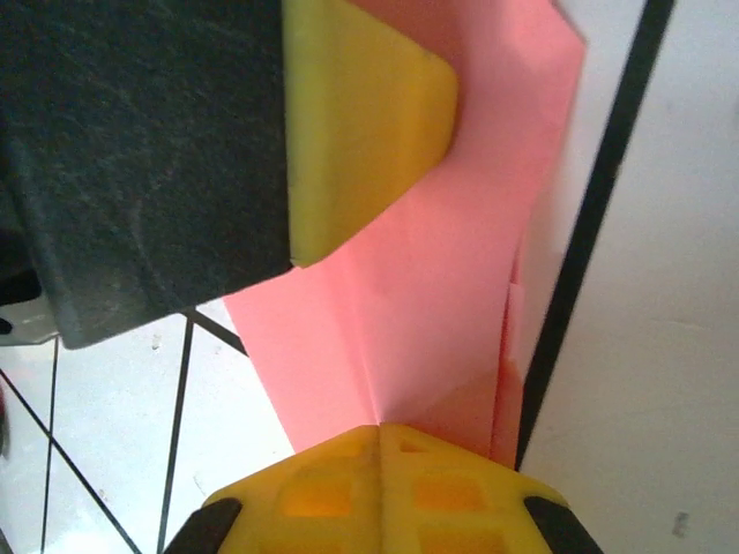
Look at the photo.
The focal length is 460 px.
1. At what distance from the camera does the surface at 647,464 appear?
about 6.8 centimeters
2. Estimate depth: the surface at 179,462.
about 14.7 centimeters
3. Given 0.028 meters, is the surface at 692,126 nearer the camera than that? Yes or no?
no
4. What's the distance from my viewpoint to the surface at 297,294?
about 10.9 centimeters
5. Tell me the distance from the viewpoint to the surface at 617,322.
about 6.9 centimeters
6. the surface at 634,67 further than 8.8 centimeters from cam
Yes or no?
no
